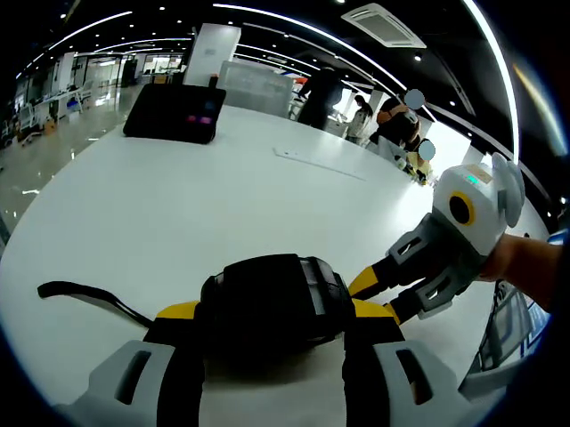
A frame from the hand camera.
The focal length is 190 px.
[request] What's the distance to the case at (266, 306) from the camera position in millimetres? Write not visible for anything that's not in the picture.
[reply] 73 mm.
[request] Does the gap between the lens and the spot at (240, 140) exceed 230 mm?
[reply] Yep.
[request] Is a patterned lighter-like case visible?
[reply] Nope.
